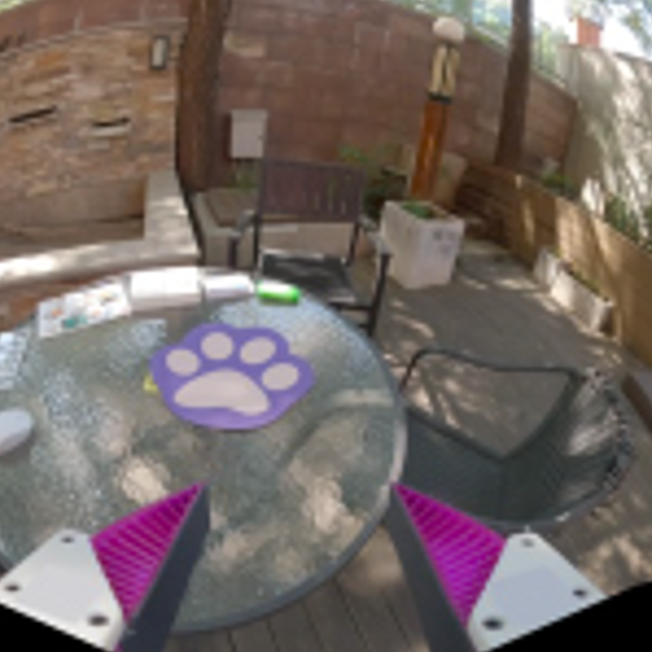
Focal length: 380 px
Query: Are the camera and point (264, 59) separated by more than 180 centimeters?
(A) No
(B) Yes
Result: (B)
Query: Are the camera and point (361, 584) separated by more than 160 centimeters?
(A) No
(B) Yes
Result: (A)
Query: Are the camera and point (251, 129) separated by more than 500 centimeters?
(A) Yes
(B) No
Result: (B)
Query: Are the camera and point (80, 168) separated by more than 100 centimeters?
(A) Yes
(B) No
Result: (A)
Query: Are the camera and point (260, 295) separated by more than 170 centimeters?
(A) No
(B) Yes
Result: (A)
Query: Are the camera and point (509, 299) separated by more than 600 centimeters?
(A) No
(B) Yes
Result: (A)
